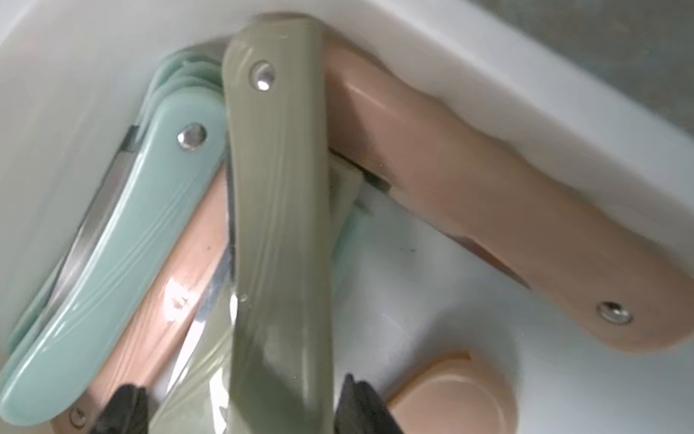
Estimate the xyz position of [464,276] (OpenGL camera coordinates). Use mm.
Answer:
(25, -11, -130)

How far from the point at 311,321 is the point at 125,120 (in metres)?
0.063

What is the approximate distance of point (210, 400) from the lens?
0.446 ft

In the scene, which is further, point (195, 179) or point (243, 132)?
point (195, 179)

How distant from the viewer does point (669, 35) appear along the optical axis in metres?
0.118

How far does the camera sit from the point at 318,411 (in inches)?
4.21

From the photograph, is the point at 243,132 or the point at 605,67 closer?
the point at 243,132

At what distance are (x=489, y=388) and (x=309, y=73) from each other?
7.6 cm

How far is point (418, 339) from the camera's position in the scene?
0.134 metres

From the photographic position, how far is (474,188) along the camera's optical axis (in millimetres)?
115

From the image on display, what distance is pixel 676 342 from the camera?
0.120m

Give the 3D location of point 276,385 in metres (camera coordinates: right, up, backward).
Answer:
(-0.014, -0.030, -0.105)

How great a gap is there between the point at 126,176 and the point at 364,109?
0.190ft

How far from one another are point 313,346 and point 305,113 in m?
0.042

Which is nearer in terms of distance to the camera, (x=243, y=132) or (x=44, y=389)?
(x=243, y=132)

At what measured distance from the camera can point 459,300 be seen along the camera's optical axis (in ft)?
0.431

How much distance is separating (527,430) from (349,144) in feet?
0.240

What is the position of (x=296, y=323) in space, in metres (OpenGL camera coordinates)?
(-0.011, -0.019, -0.104)

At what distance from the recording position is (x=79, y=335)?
127 mm

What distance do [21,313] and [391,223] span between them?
0.328 feet

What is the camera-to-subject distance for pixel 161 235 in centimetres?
12.4
